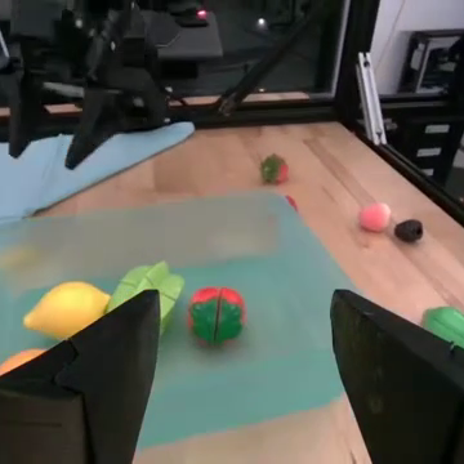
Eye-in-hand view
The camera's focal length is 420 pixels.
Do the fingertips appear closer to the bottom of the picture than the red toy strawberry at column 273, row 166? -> yes
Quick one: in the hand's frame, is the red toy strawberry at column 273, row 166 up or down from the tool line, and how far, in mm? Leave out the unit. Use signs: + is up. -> -40
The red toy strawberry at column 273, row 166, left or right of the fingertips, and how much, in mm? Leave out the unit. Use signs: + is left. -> -67
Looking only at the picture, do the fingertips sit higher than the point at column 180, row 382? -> yes
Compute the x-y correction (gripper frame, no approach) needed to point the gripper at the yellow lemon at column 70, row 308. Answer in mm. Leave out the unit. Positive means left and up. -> 112, -97
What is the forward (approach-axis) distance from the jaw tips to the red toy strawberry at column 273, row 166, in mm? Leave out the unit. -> 420
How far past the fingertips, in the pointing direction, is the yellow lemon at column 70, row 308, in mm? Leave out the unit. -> 169
